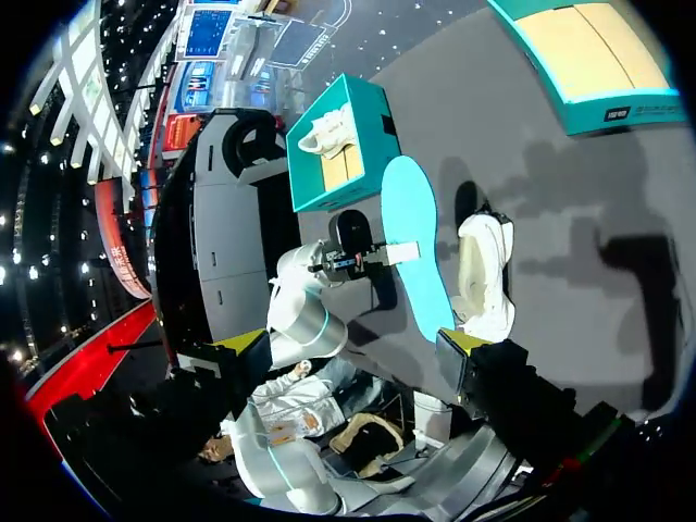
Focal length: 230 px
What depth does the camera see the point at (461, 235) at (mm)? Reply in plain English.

It's about 336mm away.

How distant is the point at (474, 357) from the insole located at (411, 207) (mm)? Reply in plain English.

Somewhere around 243mm.

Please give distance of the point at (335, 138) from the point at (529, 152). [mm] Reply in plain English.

About 512mm apart.

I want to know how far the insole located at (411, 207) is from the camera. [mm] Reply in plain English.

The camera is 289mm from the insole located at (411, 207).

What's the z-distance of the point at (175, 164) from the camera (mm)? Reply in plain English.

Close to 1921mm.

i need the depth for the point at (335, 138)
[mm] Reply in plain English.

Its depth is about 619mm.

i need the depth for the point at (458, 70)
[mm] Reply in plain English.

The camera is 357mm from the point at (458, 70).

